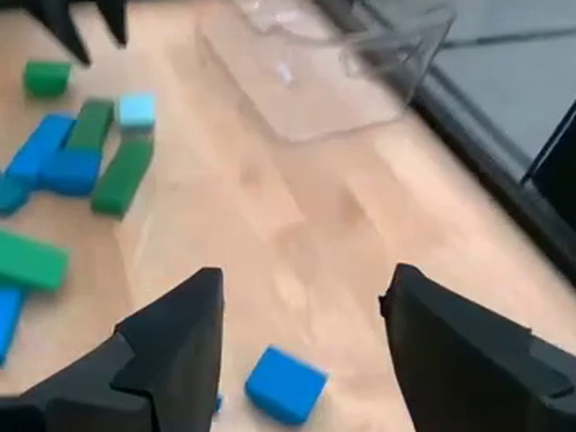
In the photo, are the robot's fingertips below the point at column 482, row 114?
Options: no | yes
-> yes
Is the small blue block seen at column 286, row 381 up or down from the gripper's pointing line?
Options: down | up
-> down
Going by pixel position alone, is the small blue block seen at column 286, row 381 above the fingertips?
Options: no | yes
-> no
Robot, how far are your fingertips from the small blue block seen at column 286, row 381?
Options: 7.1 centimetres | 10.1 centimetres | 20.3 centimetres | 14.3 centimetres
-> 20.3 centimetres
